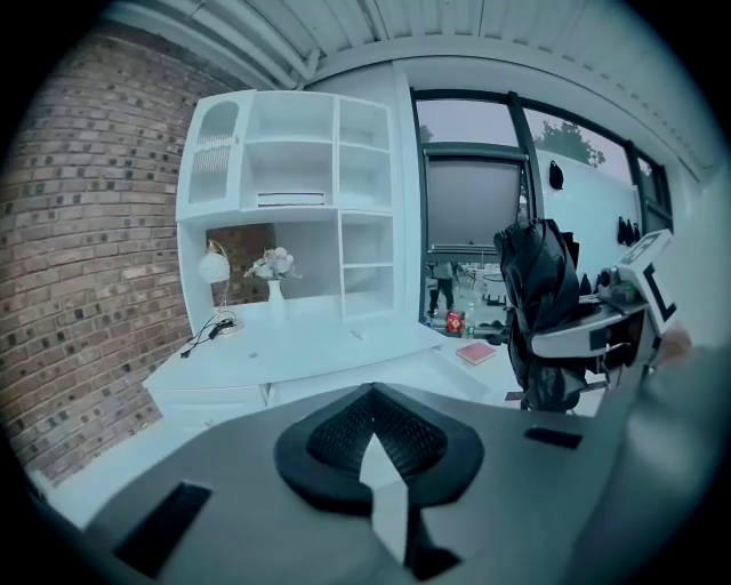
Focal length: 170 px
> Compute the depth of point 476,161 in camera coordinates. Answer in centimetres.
approximately 103.0 cm
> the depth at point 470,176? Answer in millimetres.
approximately 1077 mm
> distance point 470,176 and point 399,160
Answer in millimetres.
approximately 668 mm
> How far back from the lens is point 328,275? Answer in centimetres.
approximately 124.6 cm
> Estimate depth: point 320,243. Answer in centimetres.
approximately 120.0 cm
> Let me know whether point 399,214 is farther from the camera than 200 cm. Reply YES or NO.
NO
